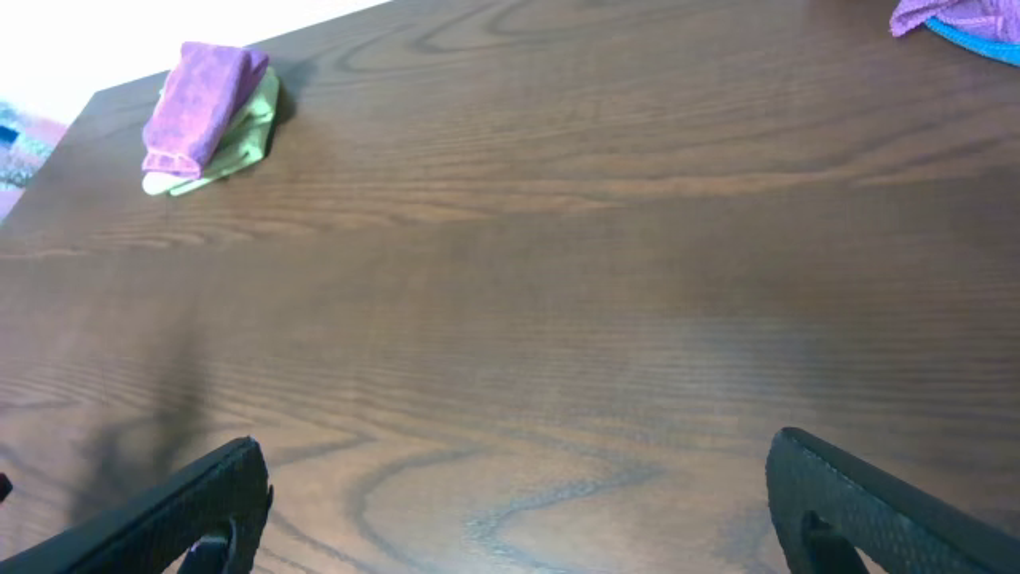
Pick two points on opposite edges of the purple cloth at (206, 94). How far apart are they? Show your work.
Physical span ≈ 15.0 cm
Endpoints: (169, 173), (229, 47)
Span in the image = √((229 - 169)² + (173 - 47)²) = 140 px
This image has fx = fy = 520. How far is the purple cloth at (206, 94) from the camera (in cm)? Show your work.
Depth = focal length × physical span / span in the image = 520 × 15.0 / 140 = 55.7 cm
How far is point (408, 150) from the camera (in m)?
0.493
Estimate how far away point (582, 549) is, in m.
0.281
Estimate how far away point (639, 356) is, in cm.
31.8
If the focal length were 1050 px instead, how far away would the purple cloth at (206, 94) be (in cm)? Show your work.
Depth = focal length × physical span / span in the image = 1050 × 15.0 / 140 = 112.5 cm
